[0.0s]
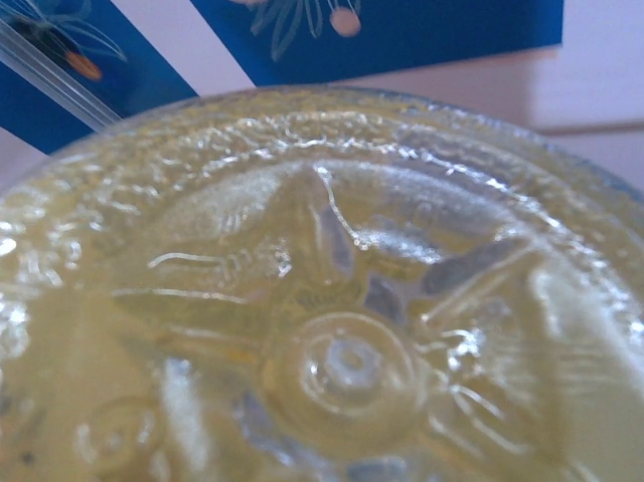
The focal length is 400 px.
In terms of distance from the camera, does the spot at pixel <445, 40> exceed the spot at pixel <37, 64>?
No
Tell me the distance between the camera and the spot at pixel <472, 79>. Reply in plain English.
The z-distance from the camera to the spot at pixel <472, 79> is 49.8 cm.
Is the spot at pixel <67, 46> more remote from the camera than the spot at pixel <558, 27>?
Yes
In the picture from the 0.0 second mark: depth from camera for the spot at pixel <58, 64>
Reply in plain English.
Relative to the camera, the spot at pixel <58, 64> sits at a depth of 71.1 cm.
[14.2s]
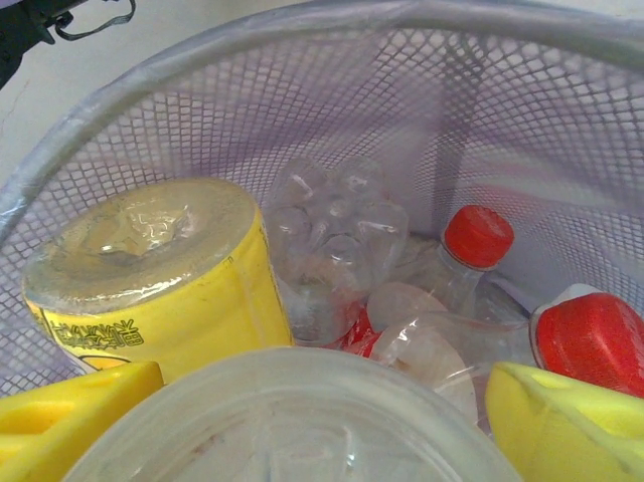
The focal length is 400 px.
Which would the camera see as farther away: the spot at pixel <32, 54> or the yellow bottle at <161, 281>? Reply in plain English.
Depth comparison of the spot at pixel <32, 54> and the yellow bottle at <161, 281>: the farther is the spot at pixel <32, 54>.
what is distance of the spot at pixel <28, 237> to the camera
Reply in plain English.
The depth of the spot at pixel <28, 237> is 12.3 cm.
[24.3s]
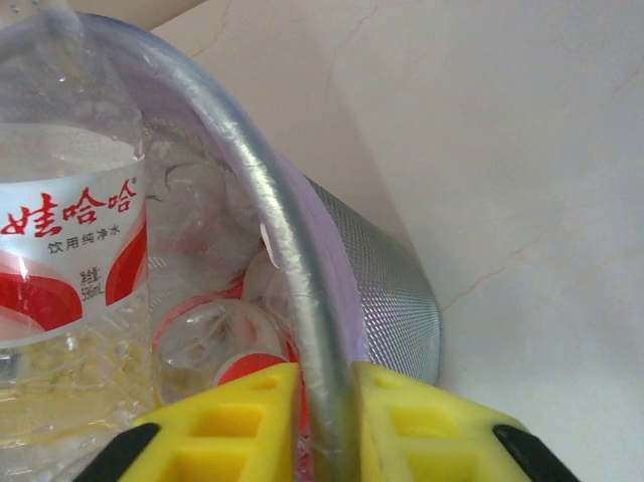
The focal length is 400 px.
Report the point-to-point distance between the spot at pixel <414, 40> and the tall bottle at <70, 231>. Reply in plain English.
The vector from the spot at pixel <414, 40> to the tall bottle at <70, 231> has a length of 35.3 cm.
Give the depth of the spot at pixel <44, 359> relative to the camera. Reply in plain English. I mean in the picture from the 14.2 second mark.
The range from the camera to the spot at pixel <44, 359> is 14.7 cm.
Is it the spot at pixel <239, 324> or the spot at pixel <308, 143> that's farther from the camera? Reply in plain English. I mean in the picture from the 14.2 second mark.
Of the spot at pixel <239, 324> and the spot at pixel <308, 143>, the one sitting further away is the spot at pixel <308, 143>.
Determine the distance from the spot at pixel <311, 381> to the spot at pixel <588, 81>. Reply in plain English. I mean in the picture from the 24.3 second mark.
The 3D distance between the spot at pixel <311, 381> and the spot at pixel <588, 81> comes to 35.0 cm.
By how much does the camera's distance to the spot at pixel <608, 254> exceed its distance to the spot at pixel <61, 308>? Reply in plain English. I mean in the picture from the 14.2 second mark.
Relative to the spot at pixel <61, 308>, the spot at pixel <608, 254> is further back by 5.0 cm.
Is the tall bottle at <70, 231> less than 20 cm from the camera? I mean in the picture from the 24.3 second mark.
Yes
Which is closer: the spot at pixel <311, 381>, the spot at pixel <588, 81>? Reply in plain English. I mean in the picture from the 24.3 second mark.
Of the spot at pixel <311, 381> and the spot at pixel <588, 81>, the camera is closer to the spot at pixel <311, 381>.
